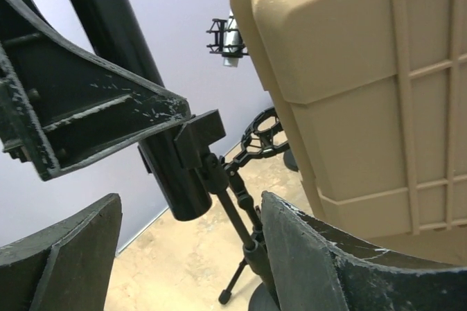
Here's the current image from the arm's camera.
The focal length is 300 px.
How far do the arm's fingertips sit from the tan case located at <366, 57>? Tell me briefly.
My estimate: 11.3cm.
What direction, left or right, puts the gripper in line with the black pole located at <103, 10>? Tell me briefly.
Left.
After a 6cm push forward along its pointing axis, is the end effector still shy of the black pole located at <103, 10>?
Yes
